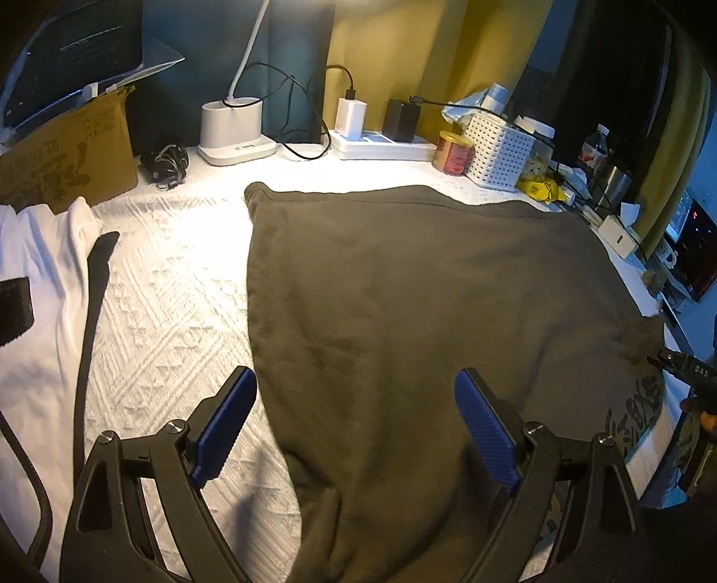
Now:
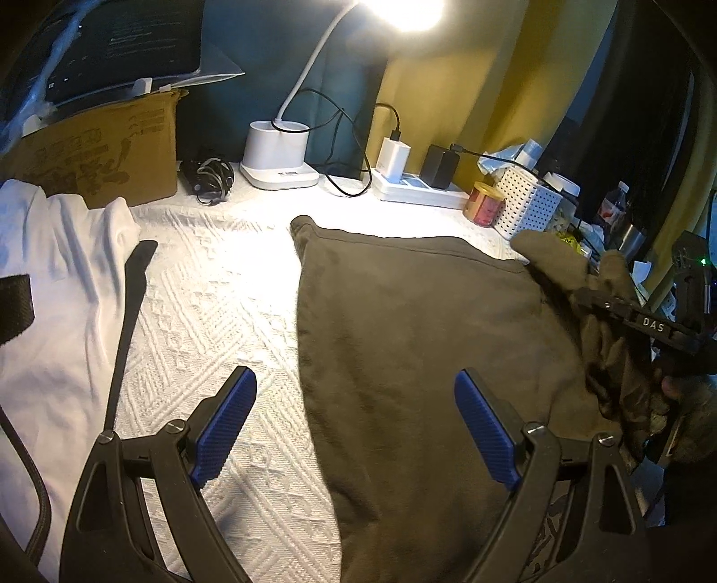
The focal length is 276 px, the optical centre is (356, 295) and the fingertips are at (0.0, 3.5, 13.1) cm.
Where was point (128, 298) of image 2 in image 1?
[91, 286]
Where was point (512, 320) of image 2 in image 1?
[487, 263]
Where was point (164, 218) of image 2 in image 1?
[125, 209]
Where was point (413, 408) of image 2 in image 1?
[369, 358]
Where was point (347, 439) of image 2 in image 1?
[297, 396]
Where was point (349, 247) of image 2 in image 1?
[304, 206]
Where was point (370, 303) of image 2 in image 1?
[322, 255]
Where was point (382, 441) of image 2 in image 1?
[334, 396]
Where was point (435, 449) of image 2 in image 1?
[396, 402]
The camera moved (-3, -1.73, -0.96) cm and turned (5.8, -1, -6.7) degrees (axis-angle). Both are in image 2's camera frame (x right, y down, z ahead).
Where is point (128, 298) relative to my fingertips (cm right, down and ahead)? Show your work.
In image 1: (91, 286)
Lens distortion: too large to triangulate
Depth by eye: about 15.0 cm
Right of the camera: about -16.7 cm
Down from the camera: about 0.2 cm
From the fingertips = (right, down, depth) - fingertips = (-16.7, 0.2, 15.0) - (0.0, 3.5, 13.1) = (-16.7, -3.3, 1.9) cm
Would the fingertips close on that exact spot? no
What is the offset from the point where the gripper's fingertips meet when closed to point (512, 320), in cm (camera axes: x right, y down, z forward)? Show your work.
In image 1: (487, 263)
Lens distortion: too large to triangulate
Depth by eye: about 25.6 cm
Right of the camera: about 16.4 cm
Down from the camera: about 2.6 cm
From the fingertips = (right, down, depth) - fingertips = (16.4, 2.6, 25.6) - (0.0, 3.5, 13.1) = (16.4, -0.9, 12.5) cm
Would the fingertips close on that exact spot? no
